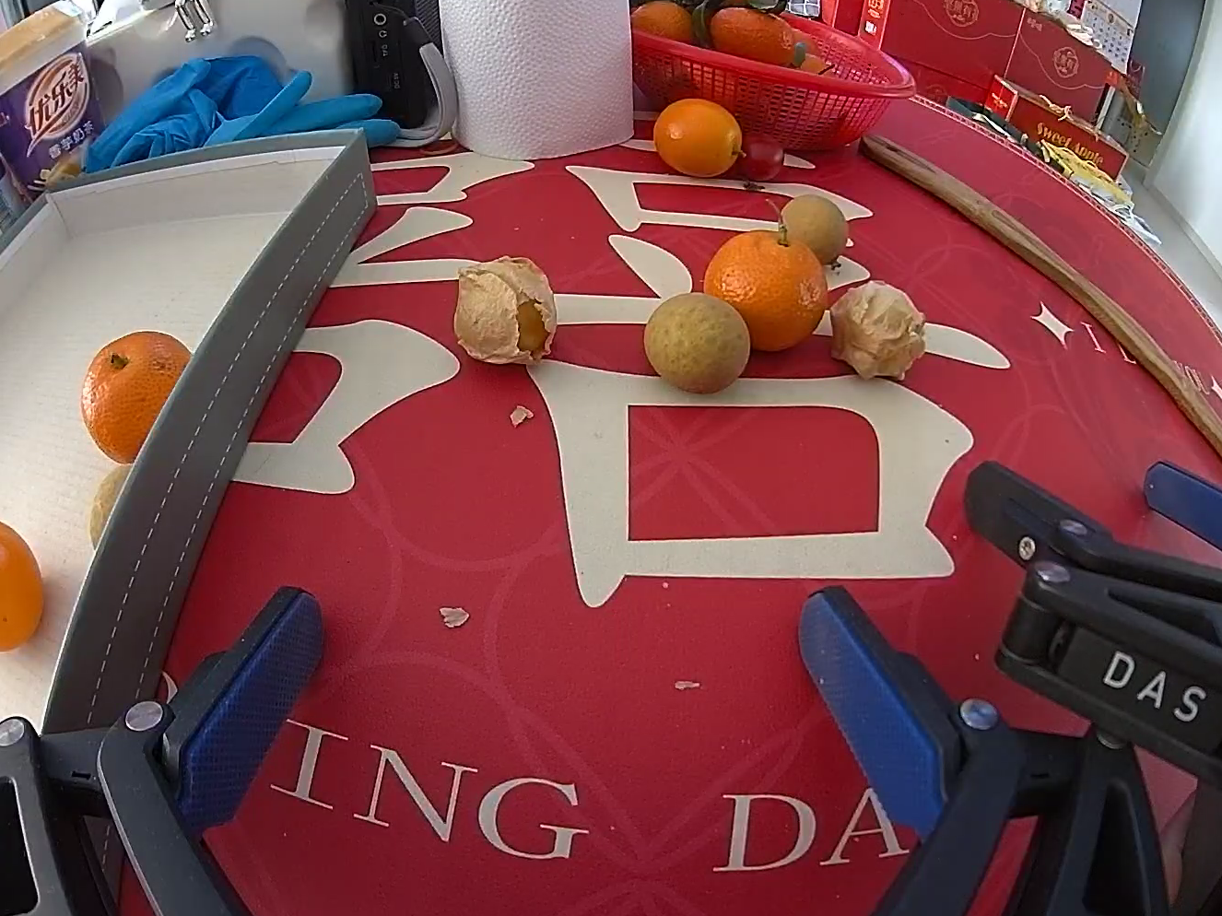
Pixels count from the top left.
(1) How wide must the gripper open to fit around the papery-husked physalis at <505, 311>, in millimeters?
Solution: I'd put it at 26 millimeters.
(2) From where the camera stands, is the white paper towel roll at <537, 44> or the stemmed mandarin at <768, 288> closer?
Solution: The stemmed mandarin is nearer the lens.
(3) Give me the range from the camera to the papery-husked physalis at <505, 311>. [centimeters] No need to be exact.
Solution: The depth is 13 centimeters.
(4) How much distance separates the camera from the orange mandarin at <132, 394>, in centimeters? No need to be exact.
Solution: Roughly 11 centimeters.
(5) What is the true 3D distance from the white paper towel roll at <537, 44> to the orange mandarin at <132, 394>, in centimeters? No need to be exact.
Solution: Looks like 18 centimeters.
